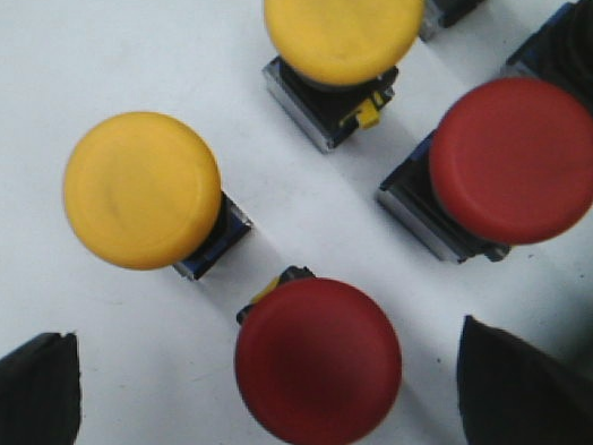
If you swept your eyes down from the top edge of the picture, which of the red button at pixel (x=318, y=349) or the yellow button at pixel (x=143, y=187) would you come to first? the yellow button
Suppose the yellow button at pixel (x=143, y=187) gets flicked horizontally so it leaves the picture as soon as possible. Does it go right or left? left
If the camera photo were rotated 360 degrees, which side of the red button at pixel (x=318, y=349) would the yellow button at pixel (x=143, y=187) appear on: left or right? left
